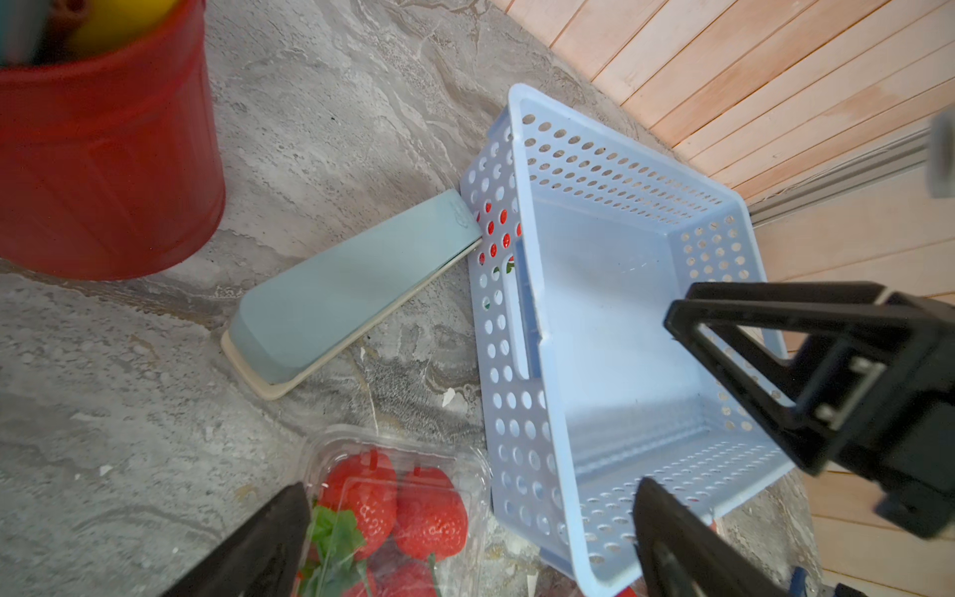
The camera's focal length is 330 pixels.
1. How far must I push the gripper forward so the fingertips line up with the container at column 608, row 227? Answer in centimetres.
About 29.0 cm.
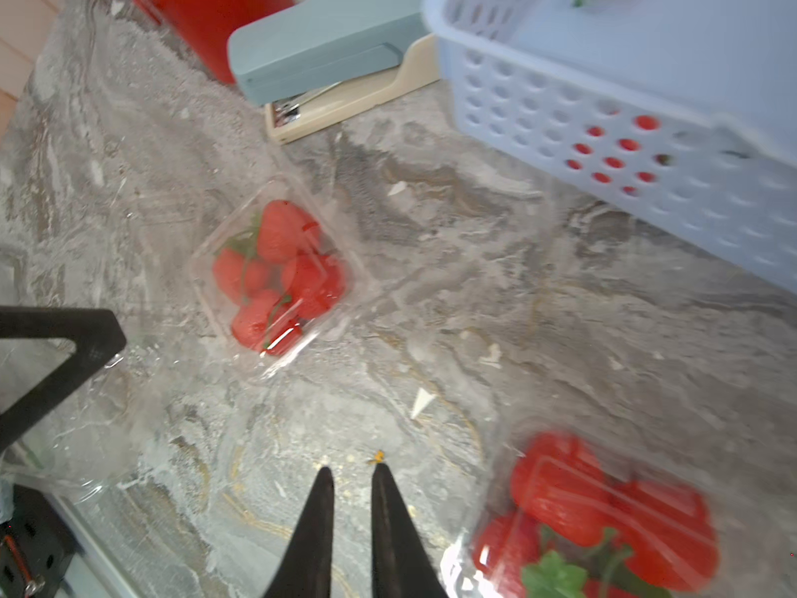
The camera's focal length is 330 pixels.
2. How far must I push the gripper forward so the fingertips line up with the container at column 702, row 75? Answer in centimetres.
About 15.3 cm.
